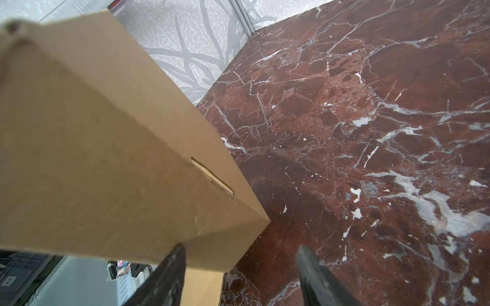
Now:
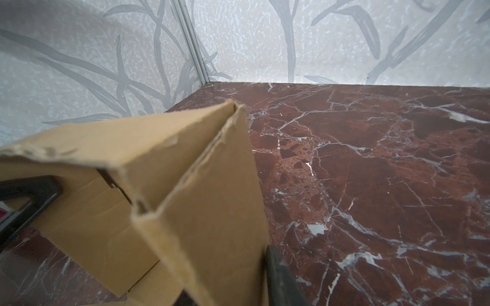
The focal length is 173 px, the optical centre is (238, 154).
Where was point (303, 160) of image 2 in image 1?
[353, 72]
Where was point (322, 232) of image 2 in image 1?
[366, 123]
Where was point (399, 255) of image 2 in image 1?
[441, 122]
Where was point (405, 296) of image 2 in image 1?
[438, 148]
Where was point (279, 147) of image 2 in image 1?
[328, 68]
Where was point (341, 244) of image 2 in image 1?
[382, 127]
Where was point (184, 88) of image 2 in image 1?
[233, 46]
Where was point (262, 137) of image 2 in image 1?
[310, 65]
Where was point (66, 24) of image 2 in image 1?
[143, 22]
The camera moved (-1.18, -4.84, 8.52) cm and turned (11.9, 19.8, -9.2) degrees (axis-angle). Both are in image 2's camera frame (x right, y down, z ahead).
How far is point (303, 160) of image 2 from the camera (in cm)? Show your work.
Match in image 1: (353, 72)
Lens distortion: small, but non-square pixels can throw off triangulation
Depth: about 28.3 cm
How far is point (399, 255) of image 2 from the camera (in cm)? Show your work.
Match in image 1: (441, 122)
Lens distortion: small, but non-square pixels can throw off triangulation
Depth: about 16.8 cm
